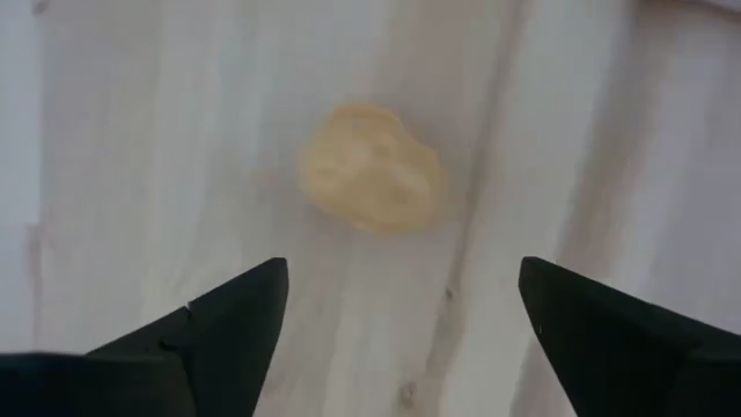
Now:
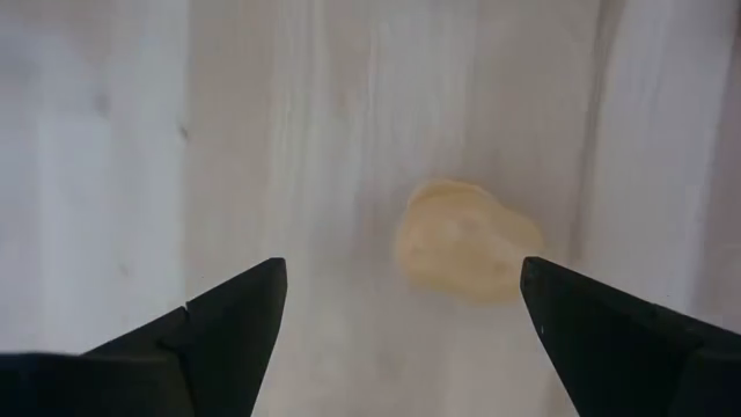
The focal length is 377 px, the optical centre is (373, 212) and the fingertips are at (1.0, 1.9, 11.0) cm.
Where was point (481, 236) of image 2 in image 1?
[388, 164]
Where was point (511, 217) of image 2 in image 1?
[418, 148]
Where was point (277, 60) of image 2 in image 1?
out of view
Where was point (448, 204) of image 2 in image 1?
[358, 130]
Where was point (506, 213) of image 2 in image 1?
[414, 144]
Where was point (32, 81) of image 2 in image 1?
out of view
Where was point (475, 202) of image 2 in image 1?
[386, 127]
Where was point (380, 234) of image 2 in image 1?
[285, 161]
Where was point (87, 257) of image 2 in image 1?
out of view
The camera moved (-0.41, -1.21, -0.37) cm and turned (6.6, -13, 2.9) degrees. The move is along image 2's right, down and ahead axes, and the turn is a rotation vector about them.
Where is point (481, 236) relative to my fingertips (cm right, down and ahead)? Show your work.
In image 1: (388, 164)
Lens distortion: small
With the camera's turn undone = (388, 164) rotated by (-6.6, 13, -2.9) degrees = (474, 204)
Shift in y = 204 - 236 = -32 px
Pixels from centre = 204 - 212 = -8 px
Depth = (focal length * move down - pixels from centre * move ahead) / shift = (377 * (-1.21) - (-8) * (-0.37)) / (-32) = (-456.17 - 2.96) / (-32) = -459.13 / (-32) = 14.3 cm
Right of the camera = (x - centre x) * depth / focal length = (481 - 373) * 14.3 / 377 = 4.1 cm
Down from the camera = (y - centre y) * depth / focal length = (236 - 212) * 14.3 / 377 = 0.9 cm
Offset = (right, down, depth) - fingertips = (4.1, 0.9, 14.3) - (1.0, 1.9, 11.0) = (3.1, -1.0, 3.3) cm
Would closing now pinch that exact spot? no
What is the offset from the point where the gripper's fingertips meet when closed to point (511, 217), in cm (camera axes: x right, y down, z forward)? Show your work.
In image 1: (418, 148)
Lens distortion: small
With the camera's turn undone = (418, 148) rotated by (-6.6, 13, -2.9) degrees = (505, 185)
Shift in y = 185 - 217 = -32 px
Pixels from centre = 185 - 212 = -27 px
Depth = (focal length * move down - pixels from centre * move ahead) / shift = (377 * (-1.21) - (-27) * (-0.37)) / (-32) = (-456.17 - 9.99) / (-32) = -466.16 / (-32) = 14.6 cm
Right of the camera = (x - centre x) * depth / focal length = (511 - 373) * 14.6 / 377 = 5.3 cm
Down from the camera = (y - centre y) * depth / focal length = (217 - 212) * 14.6 / 377 = 0.2 cm
Offset = (right, down, depth) - fingertips = (5.3, 0.2, 14.6) - (1.0, 1.9, 11.0) = (4.3, -1.7, 3.6) cm
Would closing now pinch that exact spot? no
